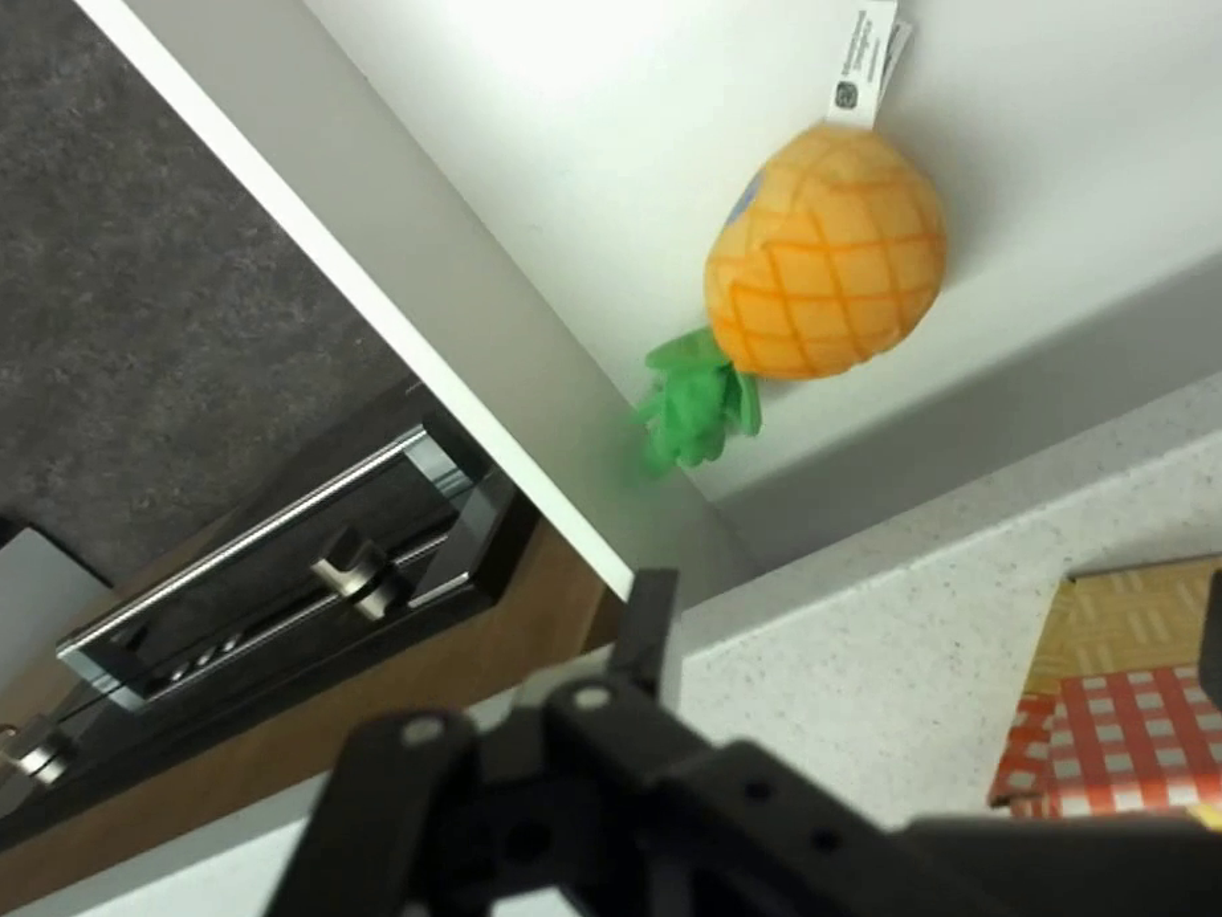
Depth reading at the plush toy at pixel column 825, row 269? In centimetres, please. Answer: 31.3 centimeters.
What's the plush toy at pixel column 825, row 269's width? In centimetres, please. Answer: 6.1 centimeters.
